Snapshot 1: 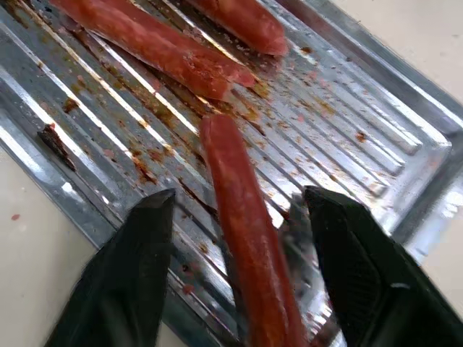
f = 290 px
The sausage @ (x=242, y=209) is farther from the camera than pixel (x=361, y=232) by 2.2 centimetres.
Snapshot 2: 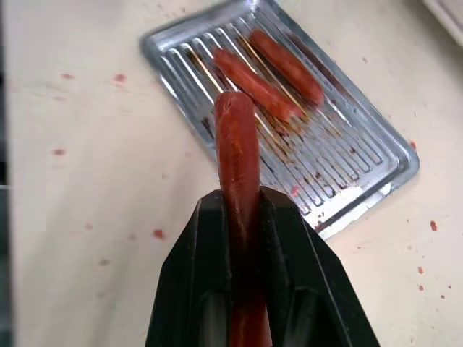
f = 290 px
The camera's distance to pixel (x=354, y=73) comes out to 26.8 centimetres.
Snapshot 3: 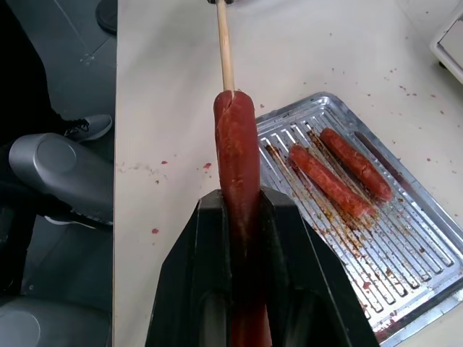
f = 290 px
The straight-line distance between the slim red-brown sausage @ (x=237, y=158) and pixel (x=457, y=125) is 33.5 centimetres.
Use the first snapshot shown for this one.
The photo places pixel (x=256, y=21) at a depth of 11.8 centimetres.
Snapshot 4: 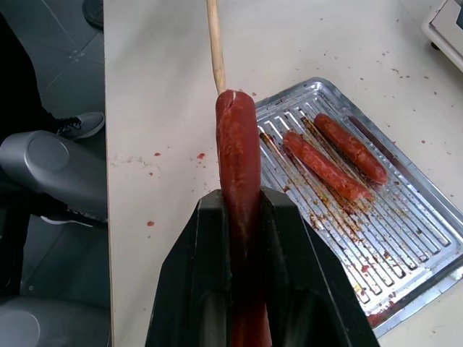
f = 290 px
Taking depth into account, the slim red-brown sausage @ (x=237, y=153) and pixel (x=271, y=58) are 29.8 centimetres apart.
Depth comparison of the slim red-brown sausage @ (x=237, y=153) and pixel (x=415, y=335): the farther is pixel (x=415, y=335).
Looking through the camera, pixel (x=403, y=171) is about 26.0 centimetres away.
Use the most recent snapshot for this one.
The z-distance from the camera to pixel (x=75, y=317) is 35.8 centimetres.
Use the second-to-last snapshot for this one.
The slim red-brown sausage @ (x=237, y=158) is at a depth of 8.9 centimetres.
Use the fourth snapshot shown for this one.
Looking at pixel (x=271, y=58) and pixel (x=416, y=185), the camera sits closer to pixel (x=416, y=185).
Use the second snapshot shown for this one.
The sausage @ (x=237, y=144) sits 9.0 centimetres from the camera.
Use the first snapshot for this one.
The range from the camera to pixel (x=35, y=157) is 10.3 centimetres.
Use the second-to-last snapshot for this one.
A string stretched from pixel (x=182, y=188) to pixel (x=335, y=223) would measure 15.0 centimetres.
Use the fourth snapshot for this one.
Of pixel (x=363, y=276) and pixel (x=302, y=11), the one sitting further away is pixel (x=302, y=11).
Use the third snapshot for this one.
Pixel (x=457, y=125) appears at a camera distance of 30.9 centimetres.
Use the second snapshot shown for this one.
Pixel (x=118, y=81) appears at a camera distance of 26.5 centimetres.
